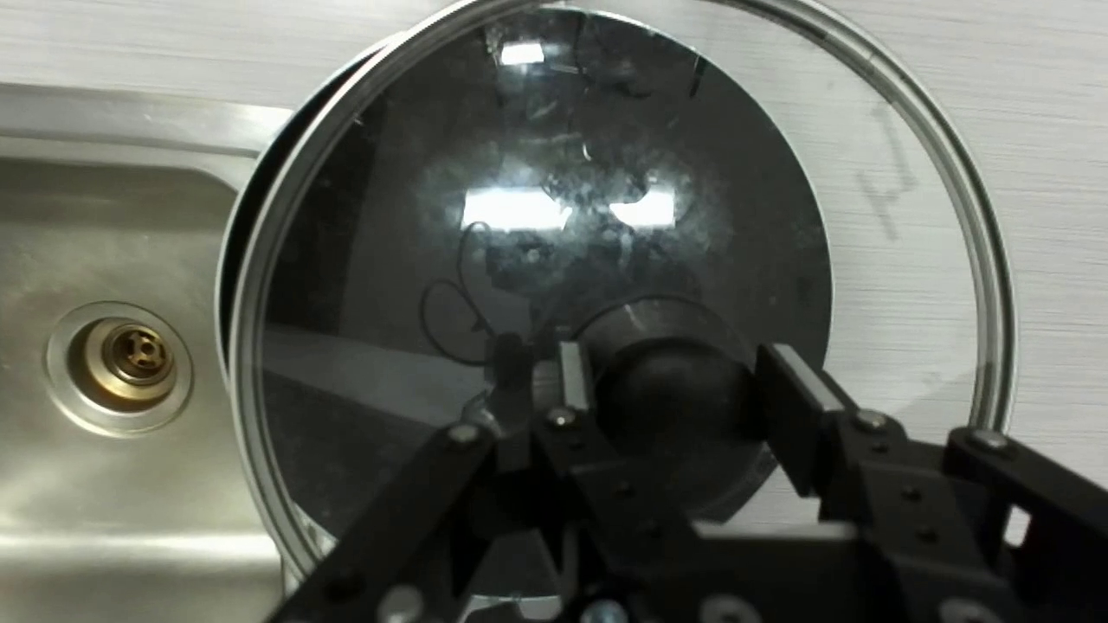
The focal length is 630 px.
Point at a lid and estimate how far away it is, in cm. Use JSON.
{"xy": [582, 158], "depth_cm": 19.7}
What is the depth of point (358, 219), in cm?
19.6
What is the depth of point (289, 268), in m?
0.196
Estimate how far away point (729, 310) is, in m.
0.206
